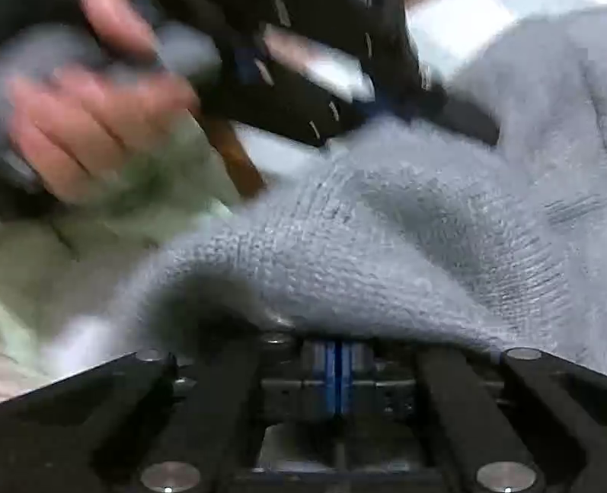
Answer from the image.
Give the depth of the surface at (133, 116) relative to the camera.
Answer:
The distance from the camera to the surface at (133, 116) is 21.3 centimeters.
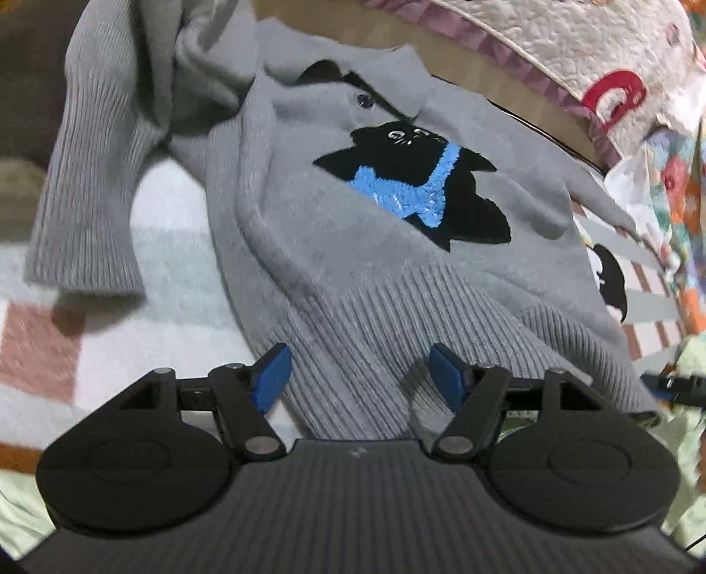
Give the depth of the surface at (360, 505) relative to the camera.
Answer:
The distance from the camera to the surface at (360, 505) is 4.6 centimeters.
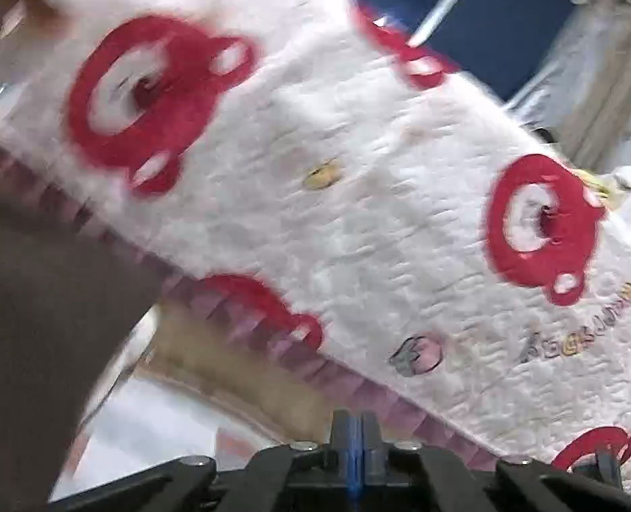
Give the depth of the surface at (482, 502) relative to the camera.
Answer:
The distance from the camera to the surface at (482, 502) is 7.5 centimeters.
